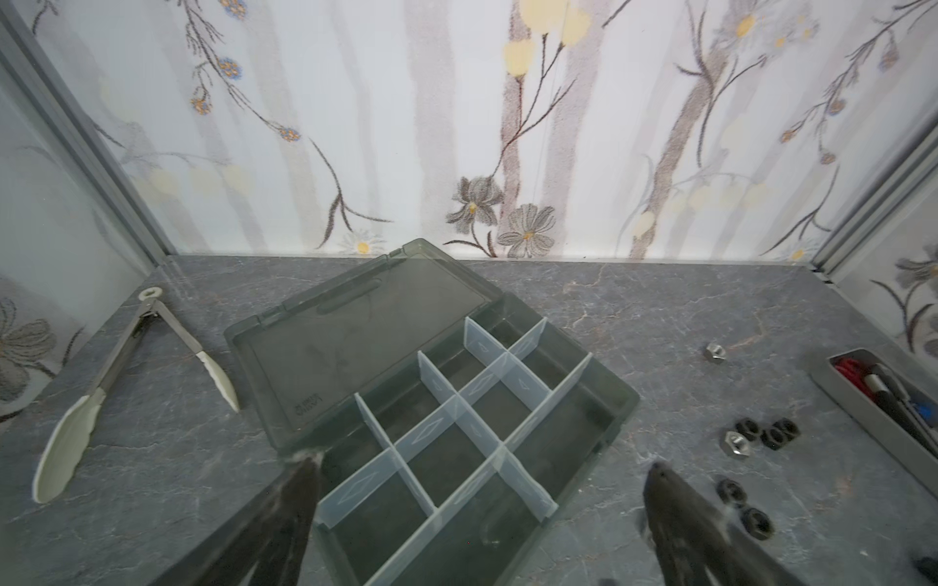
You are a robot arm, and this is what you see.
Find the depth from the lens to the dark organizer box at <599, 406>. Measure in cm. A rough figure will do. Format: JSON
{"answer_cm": 38}

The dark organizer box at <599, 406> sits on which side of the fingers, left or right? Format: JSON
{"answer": "right"}

